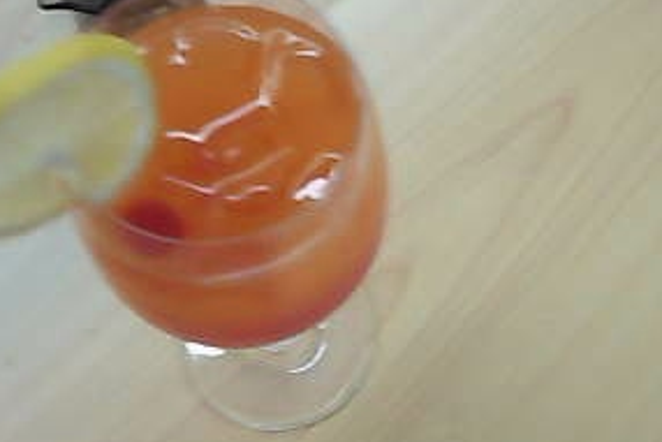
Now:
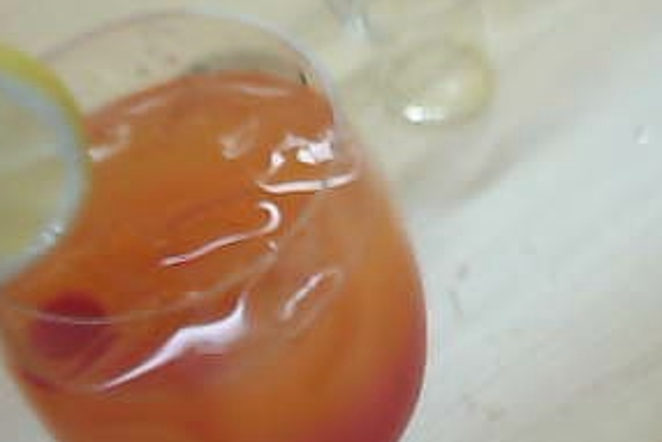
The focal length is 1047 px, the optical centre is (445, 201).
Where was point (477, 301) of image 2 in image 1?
hidden
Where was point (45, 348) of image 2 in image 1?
[147, 247]
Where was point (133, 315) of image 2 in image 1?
[222, 224]
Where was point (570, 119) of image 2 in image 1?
out of view
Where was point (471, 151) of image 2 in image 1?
out of view
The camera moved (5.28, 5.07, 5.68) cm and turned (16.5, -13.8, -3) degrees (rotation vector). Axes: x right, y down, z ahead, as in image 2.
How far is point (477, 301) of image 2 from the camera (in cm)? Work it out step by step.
In image 1: hidden, so can't triangulate
Depth by eye ≈ 38.0 cm
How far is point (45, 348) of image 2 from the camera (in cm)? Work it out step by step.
In image 1: (147, 247)
Lens distortion: small
With the camera's turn undone = (147, 247) rotated by (-16.5, 13.8, 3) degrees = (390, 545)
Disparity in x = 390 - 45 = 345 px
Pixels from centre = 390 - 445 = -55 px
Depth = (focal length × move right - pixels from centre × move ahead) / disparity = (1047 × 5.28 - (-55) × 5.68) / 345 = (5528.16 - (-312.4)) / 345 = 5840.56 / 345 = 16.9 cm
